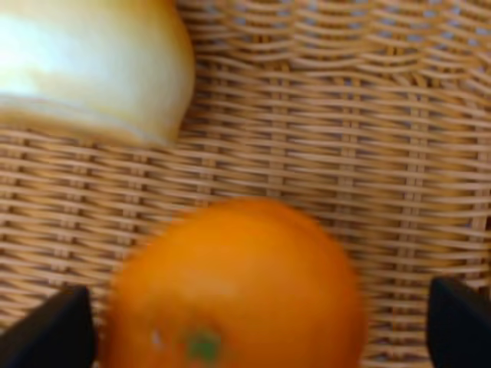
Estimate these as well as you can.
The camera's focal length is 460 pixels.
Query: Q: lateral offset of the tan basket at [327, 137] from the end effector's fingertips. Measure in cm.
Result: right: 2.8 cm
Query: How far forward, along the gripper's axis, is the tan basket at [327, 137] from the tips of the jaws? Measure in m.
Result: 0.075 m
